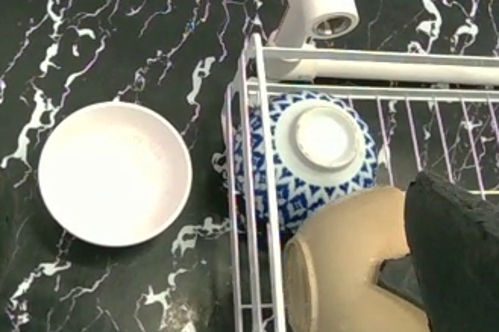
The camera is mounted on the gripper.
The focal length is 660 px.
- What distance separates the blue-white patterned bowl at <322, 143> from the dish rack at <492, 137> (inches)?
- around 9.4 inches
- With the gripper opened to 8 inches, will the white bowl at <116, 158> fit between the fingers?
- yes
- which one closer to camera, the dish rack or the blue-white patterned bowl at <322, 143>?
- the blue-white patterned bowl
